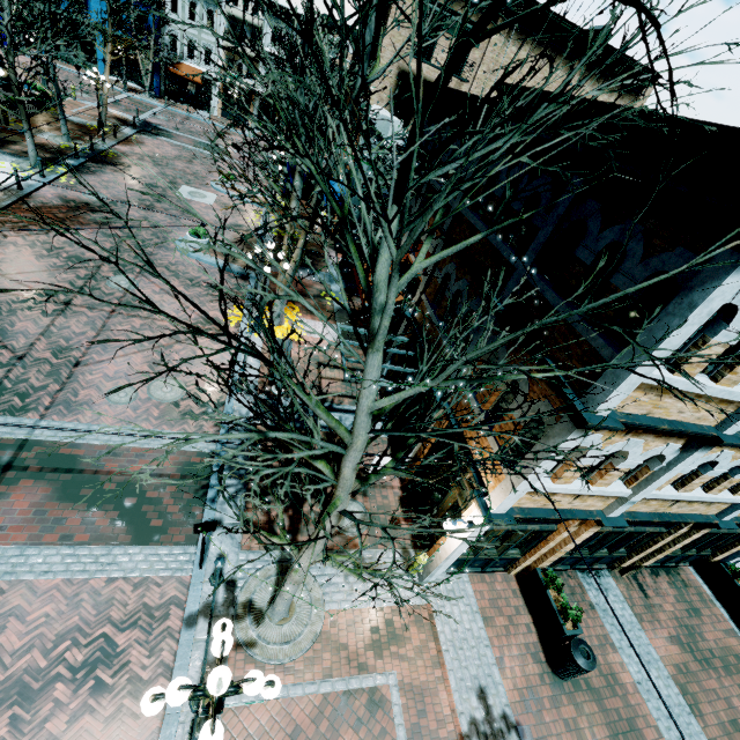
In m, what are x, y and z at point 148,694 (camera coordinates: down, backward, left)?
(3.54, -4.04, 2.42)

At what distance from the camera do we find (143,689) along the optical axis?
6.30 meters

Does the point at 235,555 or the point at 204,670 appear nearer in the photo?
the point at 204,670

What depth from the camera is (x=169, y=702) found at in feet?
12.7

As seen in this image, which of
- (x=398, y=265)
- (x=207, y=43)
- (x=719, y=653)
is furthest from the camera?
(x=207, y=43)

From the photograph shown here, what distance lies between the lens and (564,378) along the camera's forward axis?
5965 millimetres

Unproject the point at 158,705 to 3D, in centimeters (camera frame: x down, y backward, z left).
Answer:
(365, -402, 229)

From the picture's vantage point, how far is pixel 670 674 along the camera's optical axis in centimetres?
945

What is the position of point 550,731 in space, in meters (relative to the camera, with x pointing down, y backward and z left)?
(7.50, -7.68, -3.76)

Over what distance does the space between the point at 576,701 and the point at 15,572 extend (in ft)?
38.9

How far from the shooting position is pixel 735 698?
953 centimetres

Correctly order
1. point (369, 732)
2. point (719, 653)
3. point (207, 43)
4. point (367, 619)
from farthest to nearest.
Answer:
point (207, 43) > point (719, 653) > point (367, 619) > point (369, 732)

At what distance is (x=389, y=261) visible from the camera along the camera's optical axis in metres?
3.46

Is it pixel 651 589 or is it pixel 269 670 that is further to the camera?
pixel 651 589

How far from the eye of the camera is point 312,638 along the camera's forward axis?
24.6 ft

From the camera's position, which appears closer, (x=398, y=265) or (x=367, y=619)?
(x=398, y=265)

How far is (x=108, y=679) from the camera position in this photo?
20.5ft

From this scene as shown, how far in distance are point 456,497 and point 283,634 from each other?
15.2 ft

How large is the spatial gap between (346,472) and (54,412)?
29.9 ft

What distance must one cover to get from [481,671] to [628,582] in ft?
20.5

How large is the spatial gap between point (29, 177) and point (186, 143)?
27.7 metres

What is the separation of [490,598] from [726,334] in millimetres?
7905

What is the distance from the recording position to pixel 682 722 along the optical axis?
8.64 m
